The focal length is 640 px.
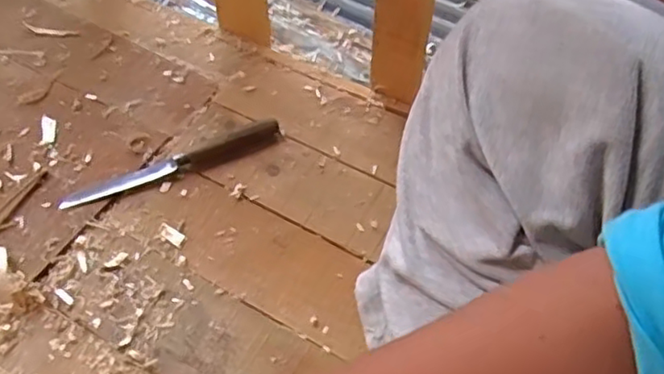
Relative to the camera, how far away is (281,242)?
57.9cm

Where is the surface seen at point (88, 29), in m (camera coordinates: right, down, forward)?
(-0.277, -0.179, 0.730)

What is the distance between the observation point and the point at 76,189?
60.4cm

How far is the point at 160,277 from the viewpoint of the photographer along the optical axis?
1.819 feet

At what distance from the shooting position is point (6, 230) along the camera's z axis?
570 millimetres

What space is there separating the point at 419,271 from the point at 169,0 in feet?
3.680

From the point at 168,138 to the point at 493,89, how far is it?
343mm

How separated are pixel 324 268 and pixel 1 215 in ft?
0.969

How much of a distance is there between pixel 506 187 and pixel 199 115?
36.1cm

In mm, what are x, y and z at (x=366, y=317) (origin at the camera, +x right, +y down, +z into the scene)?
(28, 108, 533)

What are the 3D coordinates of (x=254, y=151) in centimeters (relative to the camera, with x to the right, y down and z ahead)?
(-7.6, -3.4, 62.8)

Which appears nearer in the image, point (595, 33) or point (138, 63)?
point (595, 33)

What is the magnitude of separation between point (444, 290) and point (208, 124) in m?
0.332

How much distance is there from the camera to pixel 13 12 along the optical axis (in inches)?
29.11

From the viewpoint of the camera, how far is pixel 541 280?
29.3cm

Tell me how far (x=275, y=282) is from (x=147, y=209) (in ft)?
0.465

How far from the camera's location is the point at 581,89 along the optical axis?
403mm

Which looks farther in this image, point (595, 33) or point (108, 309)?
point (108, 309)

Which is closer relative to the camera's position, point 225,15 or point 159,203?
point 159,203

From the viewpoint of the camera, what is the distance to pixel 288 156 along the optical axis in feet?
2.066

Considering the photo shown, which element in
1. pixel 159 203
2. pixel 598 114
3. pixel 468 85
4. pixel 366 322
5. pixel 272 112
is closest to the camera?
pixel 598 114

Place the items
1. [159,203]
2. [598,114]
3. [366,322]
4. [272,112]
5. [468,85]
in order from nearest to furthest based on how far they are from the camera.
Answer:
[598,114] → [468,85] → [366,322] → [159,203] → [272,112]

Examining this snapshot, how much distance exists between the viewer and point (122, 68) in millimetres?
697
